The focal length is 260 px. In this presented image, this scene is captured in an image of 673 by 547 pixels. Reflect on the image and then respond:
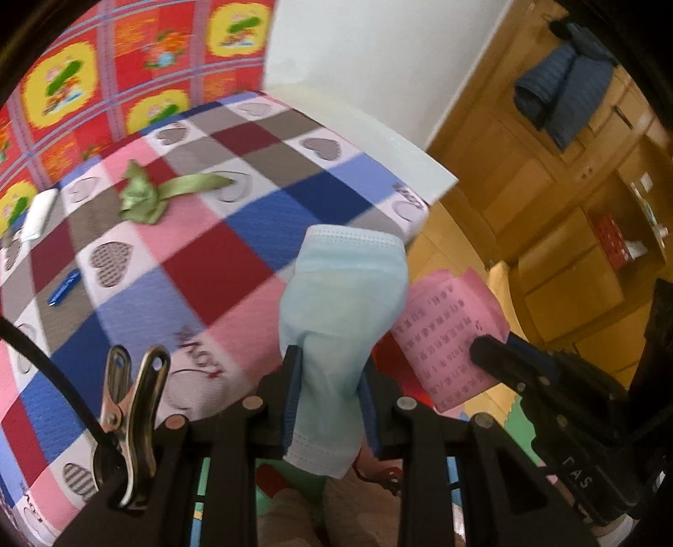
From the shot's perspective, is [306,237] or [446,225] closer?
[306,237]

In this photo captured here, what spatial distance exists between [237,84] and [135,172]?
0.941 feet

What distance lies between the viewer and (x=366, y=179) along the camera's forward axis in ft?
0.991

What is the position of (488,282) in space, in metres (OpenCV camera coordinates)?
(1.024, -0.029, 1.382)

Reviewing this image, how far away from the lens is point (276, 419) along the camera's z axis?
0.237ft

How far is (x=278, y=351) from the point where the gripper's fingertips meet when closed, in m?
0.068

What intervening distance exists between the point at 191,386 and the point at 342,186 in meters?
0.257

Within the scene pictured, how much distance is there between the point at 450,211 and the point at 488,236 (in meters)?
0.328

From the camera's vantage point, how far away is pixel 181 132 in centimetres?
27.7

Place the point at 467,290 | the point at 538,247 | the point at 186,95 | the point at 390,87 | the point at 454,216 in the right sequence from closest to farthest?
the point at 467,290 < the point at 186,95 < the point at 390,87 < the point at 538,247 < the point at 454,216

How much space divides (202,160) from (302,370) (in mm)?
276

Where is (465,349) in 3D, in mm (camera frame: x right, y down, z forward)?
(83, 37, 134)

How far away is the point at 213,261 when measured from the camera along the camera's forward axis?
0.206m

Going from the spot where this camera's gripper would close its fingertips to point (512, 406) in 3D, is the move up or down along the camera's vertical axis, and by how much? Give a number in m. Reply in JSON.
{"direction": "down", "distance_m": 0.625}

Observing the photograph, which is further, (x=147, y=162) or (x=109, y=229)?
(x=147, y=162)

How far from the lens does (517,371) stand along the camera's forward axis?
102mm

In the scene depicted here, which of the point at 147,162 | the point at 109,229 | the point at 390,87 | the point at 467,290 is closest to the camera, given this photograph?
the point at 467,290

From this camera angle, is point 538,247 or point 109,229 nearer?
point 109,229

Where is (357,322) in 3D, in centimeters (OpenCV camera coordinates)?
(1.4, 1.5, 11.3)

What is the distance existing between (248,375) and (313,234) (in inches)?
4.36

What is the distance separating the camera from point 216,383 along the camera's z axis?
163 mm

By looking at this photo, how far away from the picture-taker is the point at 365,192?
0.290 m

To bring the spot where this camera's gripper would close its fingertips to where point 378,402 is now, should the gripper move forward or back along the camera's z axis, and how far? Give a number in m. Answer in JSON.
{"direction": "back", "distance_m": 0.052}

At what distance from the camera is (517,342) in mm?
118

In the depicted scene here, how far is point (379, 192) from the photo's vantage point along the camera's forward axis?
0.295 meters

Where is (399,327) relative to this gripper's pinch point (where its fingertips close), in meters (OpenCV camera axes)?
(0.046, -0.010, 0.024)

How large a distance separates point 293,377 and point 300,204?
201mm
